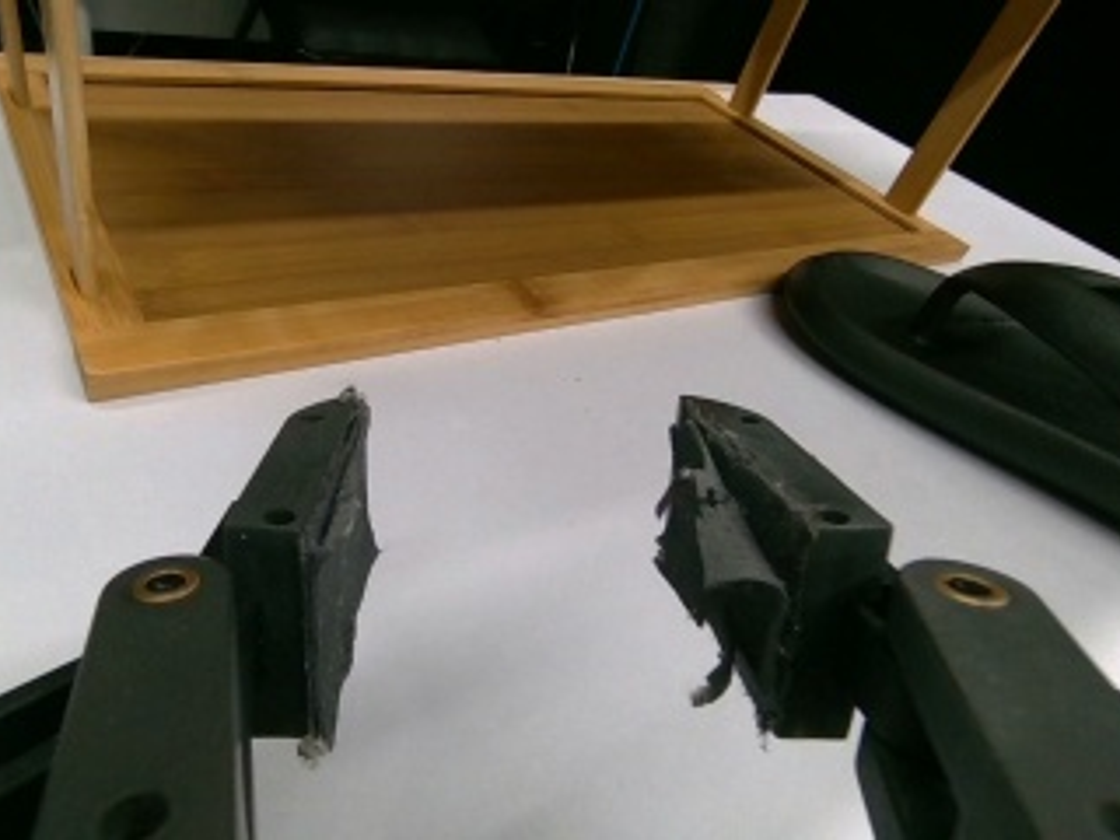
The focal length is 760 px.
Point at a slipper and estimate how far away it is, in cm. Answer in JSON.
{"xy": [1016, 390], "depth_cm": 28.0}
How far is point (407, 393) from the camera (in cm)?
24.2
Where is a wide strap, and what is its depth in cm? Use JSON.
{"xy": [1072, 306], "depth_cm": 26.0}
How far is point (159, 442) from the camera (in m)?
0.20
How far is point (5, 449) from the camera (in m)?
0.19
